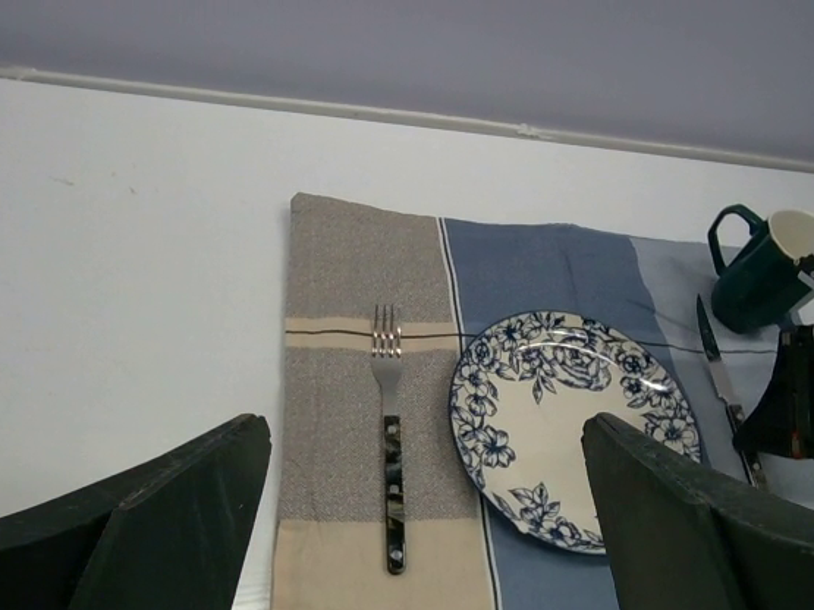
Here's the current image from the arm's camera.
can u tell if the fork at (387, 333) is left or right of gripper
A. right B. left
B
Robot self-check: advance 0.18 m in gripper direction; still short of the plate at (540, 373)?
A. Yes B. No
A
Side offset from my fingertips to the placemat at (489, 601)?
A. left by 0.034 m B. right by 0.034 m
B
